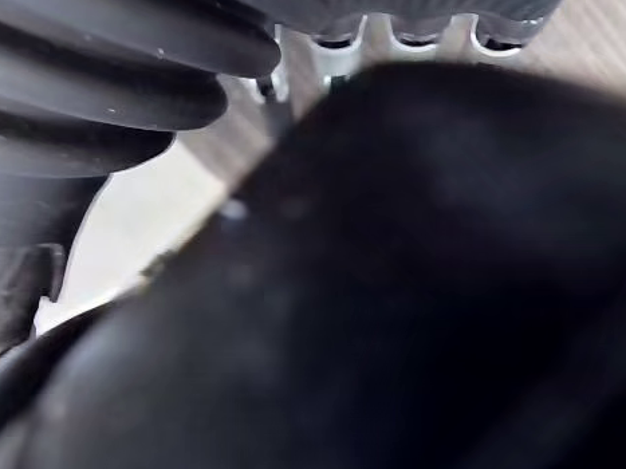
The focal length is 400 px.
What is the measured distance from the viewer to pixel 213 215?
12.4 cm

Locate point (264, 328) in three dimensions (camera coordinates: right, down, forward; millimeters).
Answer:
(-10, 19, 83)

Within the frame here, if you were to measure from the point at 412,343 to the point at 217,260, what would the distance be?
58 mm

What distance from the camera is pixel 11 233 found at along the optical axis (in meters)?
0.118

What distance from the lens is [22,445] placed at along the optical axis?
6.5 cm

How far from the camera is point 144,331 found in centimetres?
7.1

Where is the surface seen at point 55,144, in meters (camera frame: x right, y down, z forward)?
(-0.042, -0.015, 0.068)

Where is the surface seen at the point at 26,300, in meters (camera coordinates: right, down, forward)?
(-0.103, 0.024, 0.154)

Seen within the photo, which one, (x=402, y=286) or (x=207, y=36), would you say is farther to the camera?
(x=402, y=286)

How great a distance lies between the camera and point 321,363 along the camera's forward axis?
7.6 centimetres

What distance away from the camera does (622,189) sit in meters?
0.070

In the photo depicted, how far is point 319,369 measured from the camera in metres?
0.075

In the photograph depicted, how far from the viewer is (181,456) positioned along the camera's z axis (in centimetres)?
5.4

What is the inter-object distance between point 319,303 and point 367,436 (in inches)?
1.05

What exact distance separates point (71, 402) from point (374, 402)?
47 millimetres

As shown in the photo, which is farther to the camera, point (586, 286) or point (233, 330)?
point (233, 330)

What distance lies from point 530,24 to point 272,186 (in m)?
0.073

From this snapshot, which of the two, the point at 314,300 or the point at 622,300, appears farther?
the point at 314,300

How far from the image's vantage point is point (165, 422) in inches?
2.33

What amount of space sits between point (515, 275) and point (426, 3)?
5.4 cm

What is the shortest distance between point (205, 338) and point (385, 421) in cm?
3.2
